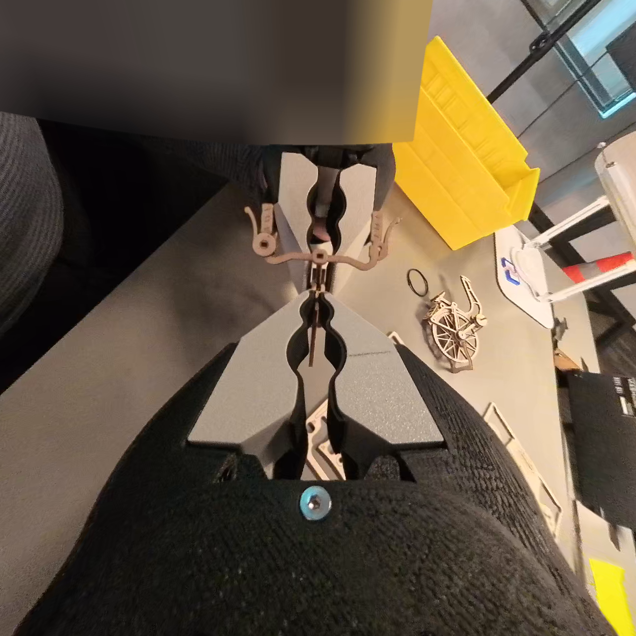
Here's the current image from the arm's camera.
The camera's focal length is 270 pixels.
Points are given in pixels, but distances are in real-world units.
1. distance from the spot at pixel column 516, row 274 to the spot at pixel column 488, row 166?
roughly 0.204 m
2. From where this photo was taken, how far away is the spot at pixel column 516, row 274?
roughly 0.501 m
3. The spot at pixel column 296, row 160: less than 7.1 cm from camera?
nope
